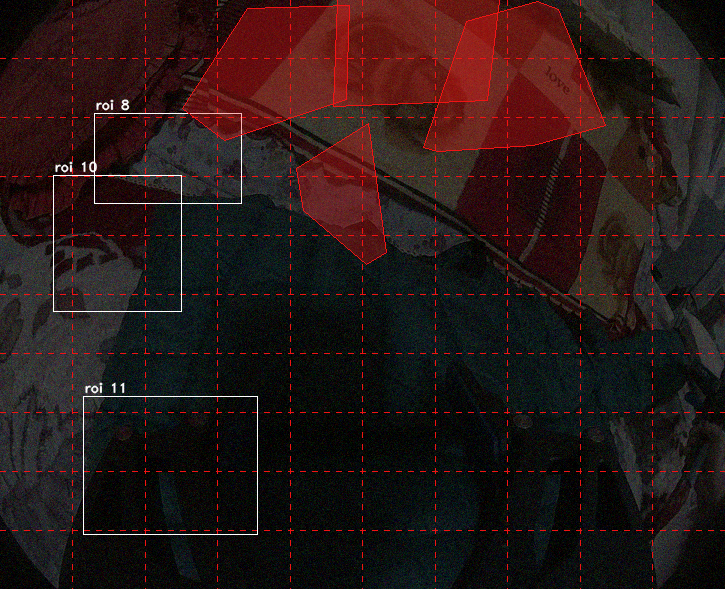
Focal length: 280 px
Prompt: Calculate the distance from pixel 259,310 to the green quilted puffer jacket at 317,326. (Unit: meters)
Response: Approximately 0.032 metres.

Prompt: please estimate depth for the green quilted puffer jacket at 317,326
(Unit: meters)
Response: Approximately 0.148 metres.

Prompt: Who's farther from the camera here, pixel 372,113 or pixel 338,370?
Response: Pixel 372,113.

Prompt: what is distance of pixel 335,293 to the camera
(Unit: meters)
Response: Approximately 0.167 metres.

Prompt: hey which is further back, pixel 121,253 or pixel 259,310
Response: Pixel 121,253.

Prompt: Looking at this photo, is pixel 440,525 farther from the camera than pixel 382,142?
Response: No.

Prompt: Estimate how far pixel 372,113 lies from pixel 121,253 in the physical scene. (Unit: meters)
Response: Approximately 0.311 metres.

